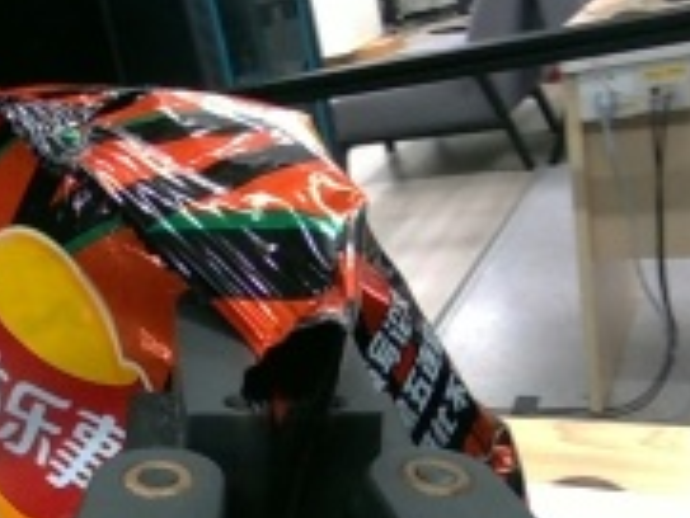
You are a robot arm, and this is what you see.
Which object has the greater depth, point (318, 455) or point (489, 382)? point (489, 382)
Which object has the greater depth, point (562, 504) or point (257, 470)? point (562, 504)
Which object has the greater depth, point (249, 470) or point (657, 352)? point (657, 352)
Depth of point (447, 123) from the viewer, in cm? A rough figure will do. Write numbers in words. three hundred thirty-eight centimetres
